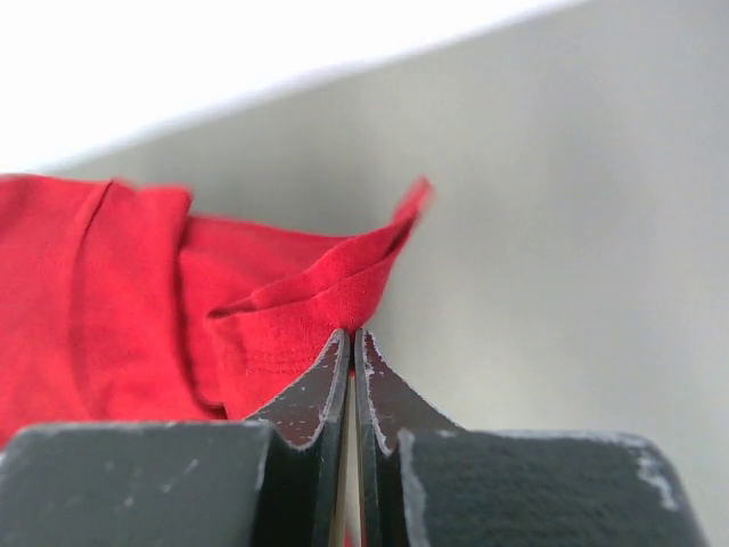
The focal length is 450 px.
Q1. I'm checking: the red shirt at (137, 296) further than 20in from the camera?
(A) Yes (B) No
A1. B

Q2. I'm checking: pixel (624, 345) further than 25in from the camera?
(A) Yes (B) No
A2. B

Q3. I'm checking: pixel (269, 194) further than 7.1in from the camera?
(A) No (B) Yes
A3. B

